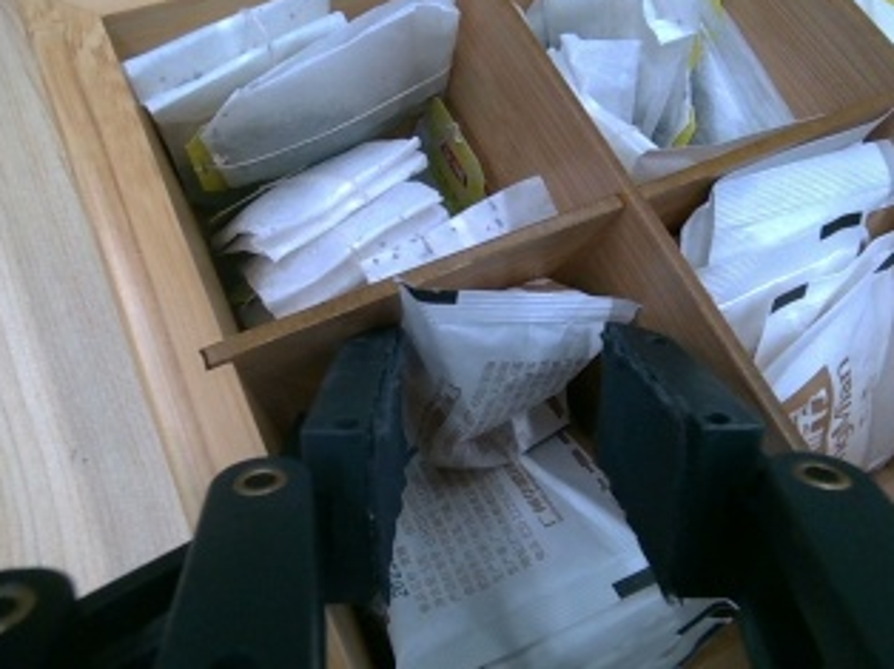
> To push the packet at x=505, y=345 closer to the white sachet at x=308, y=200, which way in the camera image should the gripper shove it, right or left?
Left.
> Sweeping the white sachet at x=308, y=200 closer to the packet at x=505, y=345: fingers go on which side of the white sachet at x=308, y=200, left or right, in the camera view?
Left.
